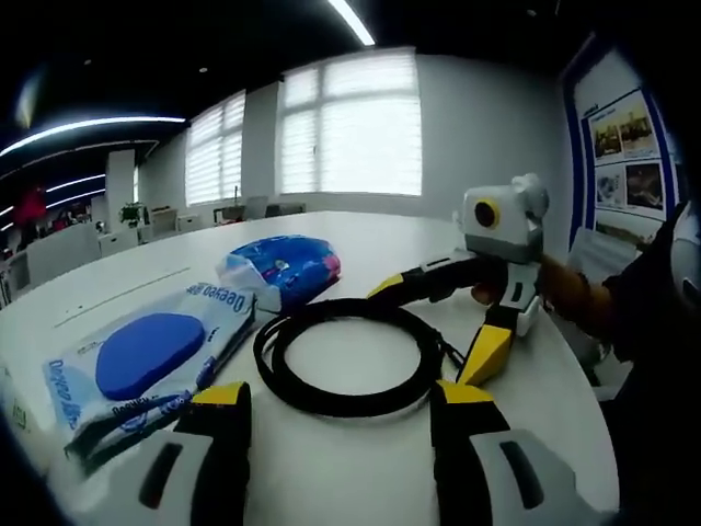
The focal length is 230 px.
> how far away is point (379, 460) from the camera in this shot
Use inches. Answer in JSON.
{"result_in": 3}
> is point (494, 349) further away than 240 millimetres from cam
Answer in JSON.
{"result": false}
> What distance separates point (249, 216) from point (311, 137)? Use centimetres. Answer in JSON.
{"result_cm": 112}
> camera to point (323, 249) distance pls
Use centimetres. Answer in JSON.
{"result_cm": 32}
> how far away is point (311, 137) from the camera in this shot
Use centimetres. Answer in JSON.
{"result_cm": 221}
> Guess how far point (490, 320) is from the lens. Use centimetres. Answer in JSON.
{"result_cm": 13}
